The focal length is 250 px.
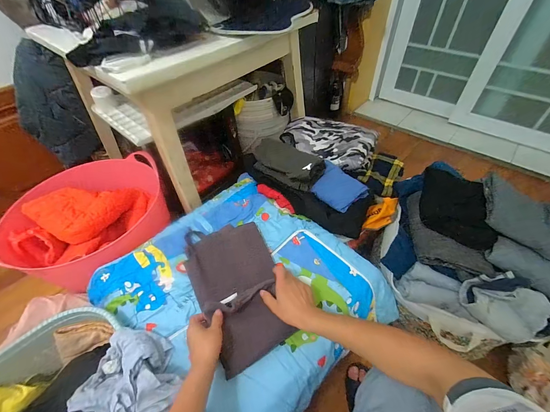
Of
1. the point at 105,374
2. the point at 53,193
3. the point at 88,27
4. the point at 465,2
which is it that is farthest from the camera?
the point at 465,2

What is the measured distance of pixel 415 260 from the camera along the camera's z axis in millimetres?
633

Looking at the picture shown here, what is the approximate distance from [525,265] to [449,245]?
0.16 m

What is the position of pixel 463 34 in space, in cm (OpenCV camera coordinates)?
(94.1, -85.8, 128.5)

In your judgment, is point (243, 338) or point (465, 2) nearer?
point (243, 338)

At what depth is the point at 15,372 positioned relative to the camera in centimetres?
50.8

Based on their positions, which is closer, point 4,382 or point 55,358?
point 4,382

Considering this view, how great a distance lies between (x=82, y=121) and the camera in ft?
3.44

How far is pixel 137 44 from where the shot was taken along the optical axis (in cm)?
59.8

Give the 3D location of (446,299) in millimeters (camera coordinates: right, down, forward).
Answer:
(394, 215, 583)

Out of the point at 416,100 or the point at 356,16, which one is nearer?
the point at 356,16

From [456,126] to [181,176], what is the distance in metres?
1.57

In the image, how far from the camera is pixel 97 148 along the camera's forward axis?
113.6 cm

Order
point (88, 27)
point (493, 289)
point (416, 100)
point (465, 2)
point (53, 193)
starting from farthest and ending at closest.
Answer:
1. point (416, 100)
2. point (465, 2)
3. point (53, 193)
4. point (88, 27)
5. point (493, 289)

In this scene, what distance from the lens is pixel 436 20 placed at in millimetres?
1349

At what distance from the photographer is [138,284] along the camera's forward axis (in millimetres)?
603

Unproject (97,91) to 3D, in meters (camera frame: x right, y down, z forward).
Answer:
(-0.575, -0.368, 0.820)

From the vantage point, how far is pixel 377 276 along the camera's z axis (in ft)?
2.04

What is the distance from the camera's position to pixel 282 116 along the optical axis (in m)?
1.09

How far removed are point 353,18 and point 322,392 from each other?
1.58 m

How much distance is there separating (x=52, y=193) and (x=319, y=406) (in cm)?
102.0

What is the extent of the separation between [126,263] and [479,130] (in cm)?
192.0

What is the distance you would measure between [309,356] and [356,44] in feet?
4.88
